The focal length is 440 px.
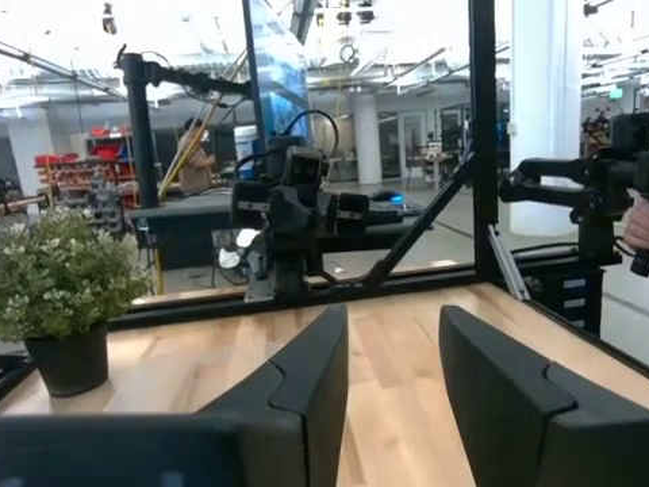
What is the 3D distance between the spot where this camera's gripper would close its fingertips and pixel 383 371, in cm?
31.8

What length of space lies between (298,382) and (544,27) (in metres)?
3.506

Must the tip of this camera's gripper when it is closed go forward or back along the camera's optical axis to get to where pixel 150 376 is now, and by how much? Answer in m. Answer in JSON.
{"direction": "forward", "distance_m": 0.326}

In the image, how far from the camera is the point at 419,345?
44.2cm

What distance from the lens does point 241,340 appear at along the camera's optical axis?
487 millimetres

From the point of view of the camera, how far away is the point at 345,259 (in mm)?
697

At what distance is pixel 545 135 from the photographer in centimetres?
301.7

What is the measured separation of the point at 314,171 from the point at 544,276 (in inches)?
15.97

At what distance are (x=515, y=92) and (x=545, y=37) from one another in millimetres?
393

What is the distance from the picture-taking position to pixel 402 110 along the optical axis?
3.876 meters

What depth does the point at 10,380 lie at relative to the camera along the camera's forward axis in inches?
17.98

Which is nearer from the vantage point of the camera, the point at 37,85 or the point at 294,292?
the point at 294,292

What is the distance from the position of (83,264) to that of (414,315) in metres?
0.350

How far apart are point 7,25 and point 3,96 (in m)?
0.588

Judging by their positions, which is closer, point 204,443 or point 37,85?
point 204,443

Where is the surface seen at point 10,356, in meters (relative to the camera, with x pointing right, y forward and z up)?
(-0.333, 0.485, -0.120)

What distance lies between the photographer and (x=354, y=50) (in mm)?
4036

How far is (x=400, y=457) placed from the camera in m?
0.307

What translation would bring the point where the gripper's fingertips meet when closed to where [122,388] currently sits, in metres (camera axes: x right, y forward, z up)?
(-0.206, 0.311, -0.116)

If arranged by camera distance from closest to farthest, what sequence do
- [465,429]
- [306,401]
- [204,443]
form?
[204,443], [306,401], [465,429]

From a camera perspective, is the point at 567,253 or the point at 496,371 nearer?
the point at 496,371

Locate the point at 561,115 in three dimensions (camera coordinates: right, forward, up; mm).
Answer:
(1694, 3005, 913)

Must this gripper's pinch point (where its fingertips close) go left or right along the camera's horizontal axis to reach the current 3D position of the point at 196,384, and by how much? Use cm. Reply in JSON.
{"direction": "left", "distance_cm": 13.6}

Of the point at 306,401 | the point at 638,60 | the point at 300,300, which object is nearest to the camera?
the point at 306,401

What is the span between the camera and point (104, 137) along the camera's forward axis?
3988mm

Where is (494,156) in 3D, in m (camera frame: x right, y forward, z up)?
(0.248, 0.622, 0.127)

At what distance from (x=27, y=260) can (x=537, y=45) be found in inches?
131.68
